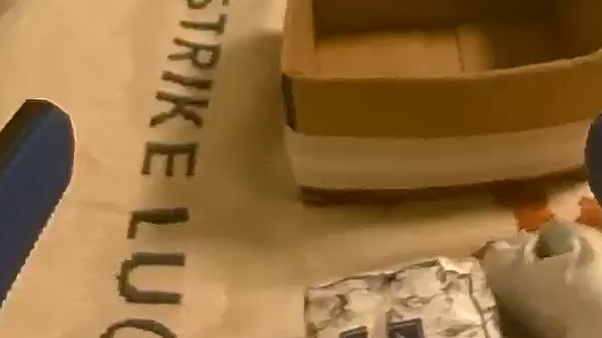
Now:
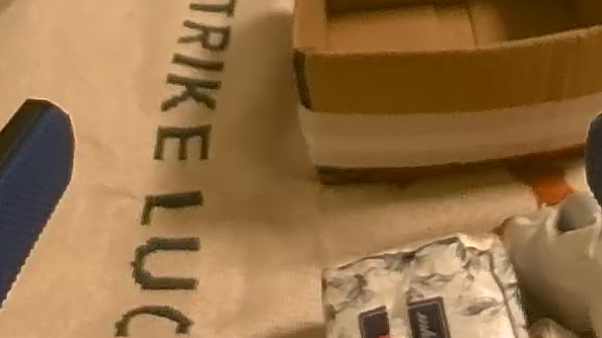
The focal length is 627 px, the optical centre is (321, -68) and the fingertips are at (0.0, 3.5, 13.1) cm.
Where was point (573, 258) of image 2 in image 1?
[551, 283]
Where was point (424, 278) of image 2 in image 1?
[404, 300]
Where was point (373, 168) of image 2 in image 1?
[357, 189]
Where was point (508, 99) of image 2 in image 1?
[491, 125]
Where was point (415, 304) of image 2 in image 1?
[394, 324]
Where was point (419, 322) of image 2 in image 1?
out of view
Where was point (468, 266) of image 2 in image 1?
[448, 289]
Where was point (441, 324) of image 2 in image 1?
out of view
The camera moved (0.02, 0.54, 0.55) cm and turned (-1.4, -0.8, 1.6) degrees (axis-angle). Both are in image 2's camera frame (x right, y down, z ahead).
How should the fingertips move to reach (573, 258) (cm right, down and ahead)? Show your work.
In image 1: (551, 283)
Lens distortion: too large to triangulate
Depth ~ 22.5 cm
Right of the camera ~ 10.7 cm
Down from the camera ~ 13.9 cm
From the fingertips = (right, down, depth) - fingertips = (10.7, 13.9, 22.5) - (0.0, 3.5, 13.1) = (10.7, 10.4, 9.4) cm
Between the fingers? no
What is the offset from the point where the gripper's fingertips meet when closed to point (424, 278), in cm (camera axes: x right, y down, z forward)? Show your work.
In image 1: (404, 300)
Lens distortion: too large to triangulate
Depth ~ 23.1 cm
Right of the camera ~ 4.3 cm
Down from the camera ~ 14.5 cm
From the fingertips = (right, down, depth) - fingertips = (4.3, 14.5, 23.1) - (0.0, 3.5, 13.1) = (4.3, 11.0, 10.0) cm
Between the fingers? no
